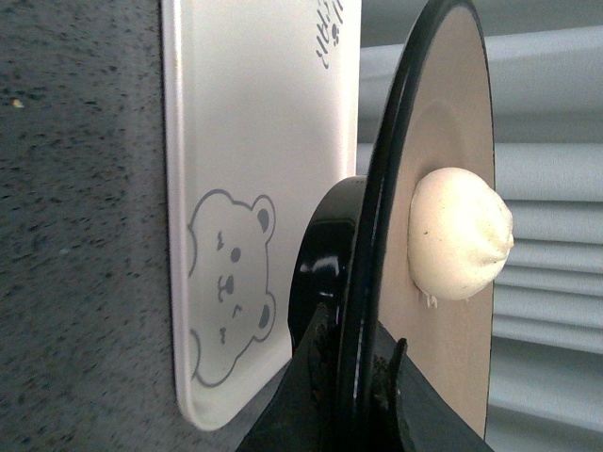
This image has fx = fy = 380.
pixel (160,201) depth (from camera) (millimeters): 165
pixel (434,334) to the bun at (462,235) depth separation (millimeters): 45
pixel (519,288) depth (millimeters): 383
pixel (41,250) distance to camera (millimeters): 119
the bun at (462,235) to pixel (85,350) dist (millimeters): 145
